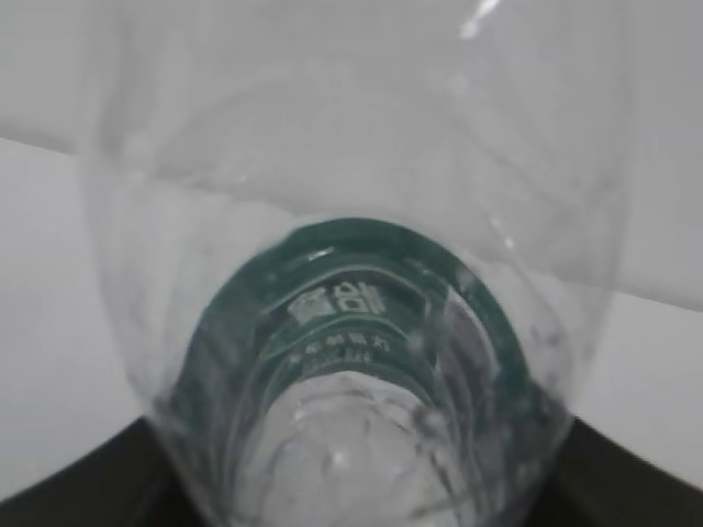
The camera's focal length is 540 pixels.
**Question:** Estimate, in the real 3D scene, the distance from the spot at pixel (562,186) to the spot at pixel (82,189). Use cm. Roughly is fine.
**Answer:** Approximately 37 cm

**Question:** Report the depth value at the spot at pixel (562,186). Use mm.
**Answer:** Approximately 427 mm

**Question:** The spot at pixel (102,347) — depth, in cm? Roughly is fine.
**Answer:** Approximately 29 cm

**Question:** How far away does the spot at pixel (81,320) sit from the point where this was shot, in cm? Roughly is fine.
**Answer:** Approximately 30 cm

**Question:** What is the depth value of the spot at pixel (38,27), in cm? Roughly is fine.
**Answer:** Approximately 42 cm

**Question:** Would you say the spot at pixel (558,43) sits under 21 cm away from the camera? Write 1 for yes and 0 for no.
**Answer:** 0

